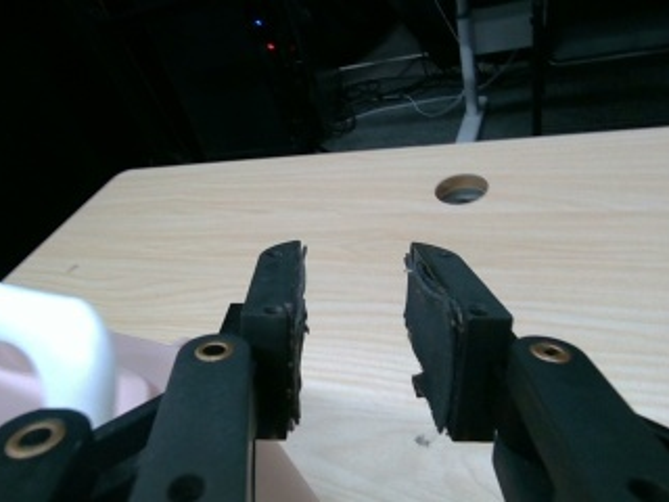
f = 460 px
Does point (x=460, y=84) fall at a range of less than 100 cm from the camera? Reply YES or NO.
NO.
How far into the scene is point (x=212, y=44), counting from the camera? [centimeters]
Roughly 150.5 cm.
What is the depth value of point (x=488, y=465)? [centimeters]
The depth is 25.2 cm.
Which is nearer to us in this shot, point (x=168, y=268) or point (x=147, y=153)?
Point (x=168, y=268) is in front.
What's the length of the vector from point (x=147, y=153) to point (x=488, y=465)? [centimeters]
Straight line: 155.3 cm.
Of point (x=297, y=180) and point (x=523, y=203), which is a longer way from the camera?
I think point (x=297, y=180).
Give me the direct distance from point (x=168, y=268) to point (x=212, y=44). [centimeters]
The distance is about 127.0 cm.
